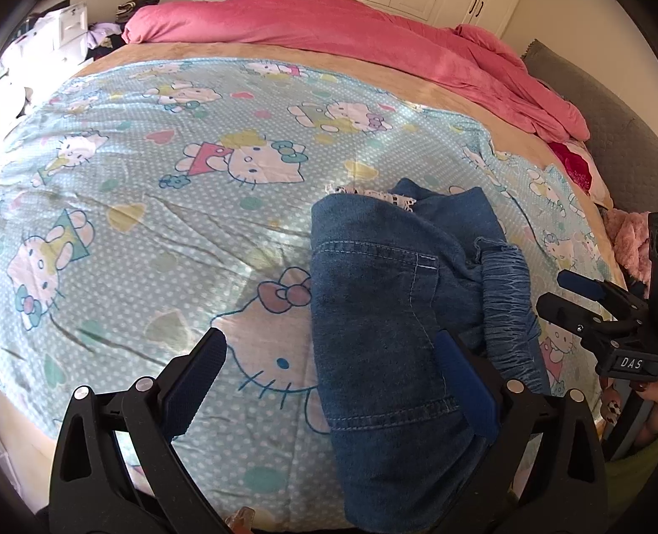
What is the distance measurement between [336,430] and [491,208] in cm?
22.6

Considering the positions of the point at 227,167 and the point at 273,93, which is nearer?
the point at 227,167

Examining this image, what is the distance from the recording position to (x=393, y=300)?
129 millimetres

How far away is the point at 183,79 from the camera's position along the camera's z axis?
27.5 cm

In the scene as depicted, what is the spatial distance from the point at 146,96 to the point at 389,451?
1.486ft

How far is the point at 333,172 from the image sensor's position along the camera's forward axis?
0.229m

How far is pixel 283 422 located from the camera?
0.119 m

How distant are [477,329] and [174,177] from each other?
0.253 metres

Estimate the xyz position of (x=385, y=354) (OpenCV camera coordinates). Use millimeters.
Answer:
(25, 40, 110)

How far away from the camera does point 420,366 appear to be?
0.105 meters

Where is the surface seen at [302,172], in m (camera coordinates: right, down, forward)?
(-0.023, -0.085, 0.219)

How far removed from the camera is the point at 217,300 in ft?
0.474

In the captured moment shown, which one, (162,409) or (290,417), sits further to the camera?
(290,417)

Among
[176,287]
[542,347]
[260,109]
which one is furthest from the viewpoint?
[260,109]

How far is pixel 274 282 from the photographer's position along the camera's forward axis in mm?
160

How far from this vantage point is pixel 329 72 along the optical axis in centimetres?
35.0

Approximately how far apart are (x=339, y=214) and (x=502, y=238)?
0.154 meters

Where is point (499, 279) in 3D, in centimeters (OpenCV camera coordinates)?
(9.7, 0.7, 12.4)

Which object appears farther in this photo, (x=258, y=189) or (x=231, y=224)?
(x=258, y=189)

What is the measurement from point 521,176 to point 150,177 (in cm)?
55.9

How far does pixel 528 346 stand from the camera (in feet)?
0.359

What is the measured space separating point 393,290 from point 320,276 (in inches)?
1.54

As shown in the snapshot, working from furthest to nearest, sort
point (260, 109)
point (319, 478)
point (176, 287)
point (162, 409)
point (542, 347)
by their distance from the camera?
point (260, 109) > point (542, 347) > point (176, 287) > point (319, 478) > point (162, 409)
